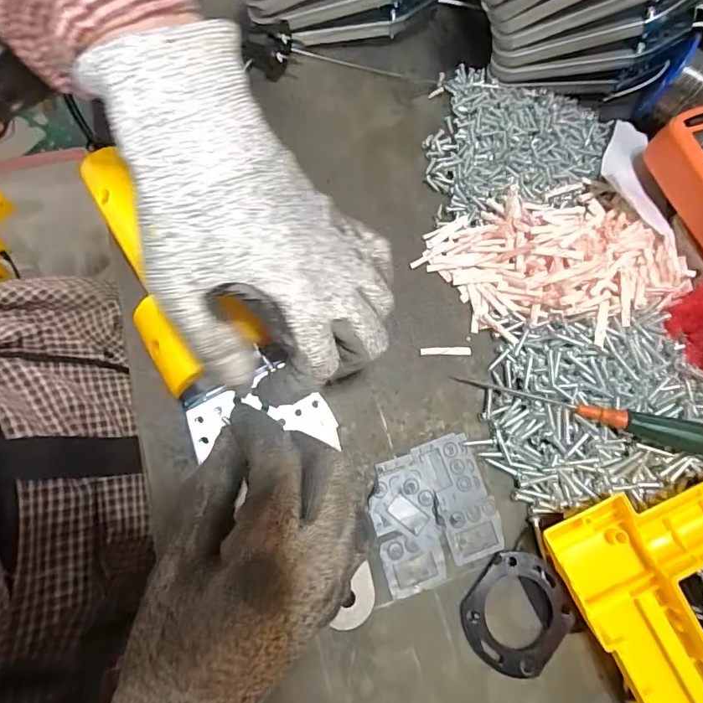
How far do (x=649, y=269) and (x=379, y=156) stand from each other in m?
0.199

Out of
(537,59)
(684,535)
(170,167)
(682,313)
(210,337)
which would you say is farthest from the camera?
(537,59)

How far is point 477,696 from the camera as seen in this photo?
0.252 metres

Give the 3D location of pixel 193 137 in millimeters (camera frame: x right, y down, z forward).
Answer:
(-58, -81, 179)

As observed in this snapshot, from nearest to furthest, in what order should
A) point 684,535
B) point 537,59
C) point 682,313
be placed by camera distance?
point 684,535, point 682,313, point 537,59

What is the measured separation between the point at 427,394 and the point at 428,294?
0.066 metres

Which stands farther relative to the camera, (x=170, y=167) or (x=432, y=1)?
(x=432, y=1)

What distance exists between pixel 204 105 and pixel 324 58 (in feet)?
0.720

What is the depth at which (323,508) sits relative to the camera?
20.7cm

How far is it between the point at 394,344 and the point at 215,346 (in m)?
0.122

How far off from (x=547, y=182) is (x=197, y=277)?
0.248 metres

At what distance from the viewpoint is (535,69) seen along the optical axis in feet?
1.076

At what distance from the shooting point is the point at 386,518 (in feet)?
0.888

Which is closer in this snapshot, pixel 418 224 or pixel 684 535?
pixel 684 535

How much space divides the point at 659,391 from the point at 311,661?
0.244 m

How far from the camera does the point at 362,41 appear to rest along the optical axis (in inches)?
13.75

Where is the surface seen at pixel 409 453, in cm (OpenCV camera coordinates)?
(3.5, 5.9, 28.1)

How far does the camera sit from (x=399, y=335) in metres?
0.298

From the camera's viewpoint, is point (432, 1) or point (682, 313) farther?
point (432, 1)

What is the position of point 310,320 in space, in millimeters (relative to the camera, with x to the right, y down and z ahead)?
(-16, -14, 200)

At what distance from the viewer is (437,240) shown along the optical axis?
312 millimetres

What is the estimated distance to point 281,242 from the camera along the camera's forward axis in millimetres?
190

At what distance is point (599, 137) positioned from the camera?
0.329 meters
